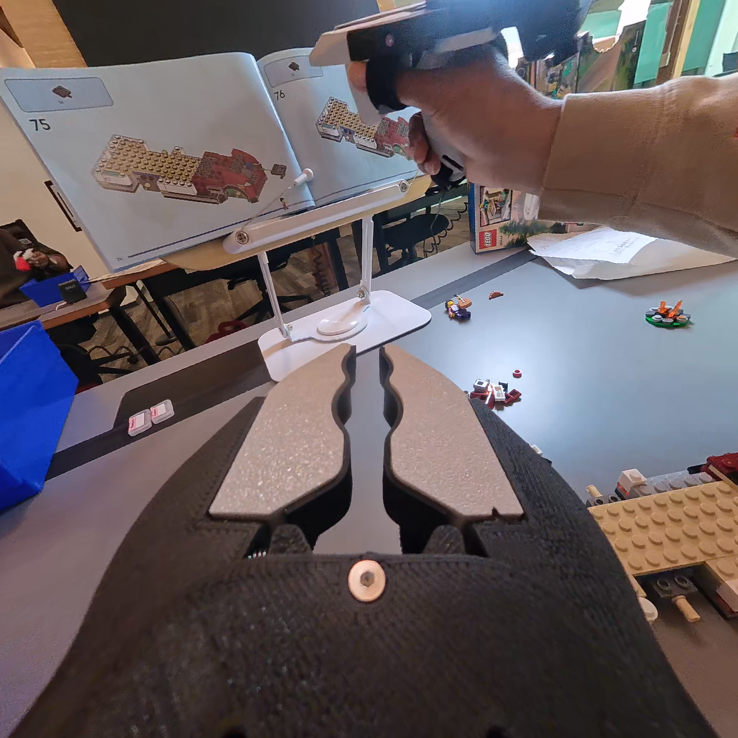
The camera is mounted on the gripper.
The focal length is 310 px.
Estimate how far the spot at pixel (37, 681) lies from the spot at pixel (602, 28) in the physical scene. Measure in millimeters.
968 millimeters
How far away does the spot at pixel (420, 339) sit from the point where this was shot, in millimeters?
380 millimeters
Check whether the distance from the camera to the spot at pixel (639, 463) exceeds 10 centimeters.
yep
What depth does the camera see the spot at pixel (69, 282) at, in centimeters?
132.1 centimeters
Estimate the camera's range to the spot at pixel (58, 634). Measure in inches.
7.4 inches
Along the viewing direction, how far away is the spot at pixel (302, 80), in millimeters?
288 millimeters
